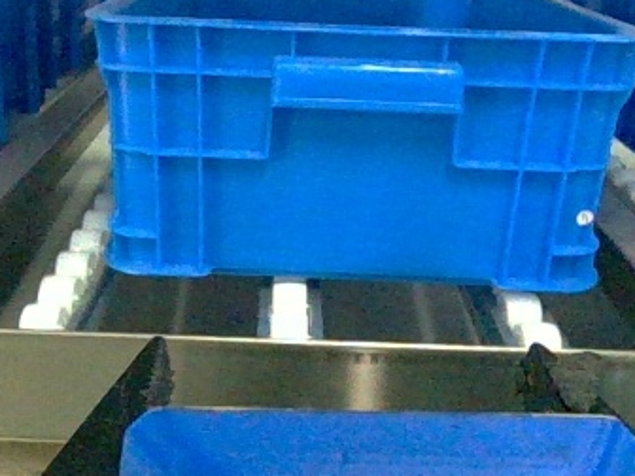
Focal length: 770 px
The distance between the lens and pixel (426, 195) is 45.9 centimetres.
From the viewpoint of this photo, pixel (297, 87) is 41.2 centimetres away.
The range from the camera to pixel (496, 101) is 43.1 centimetres.
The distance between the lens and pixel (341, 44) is 41.3 centimetres.
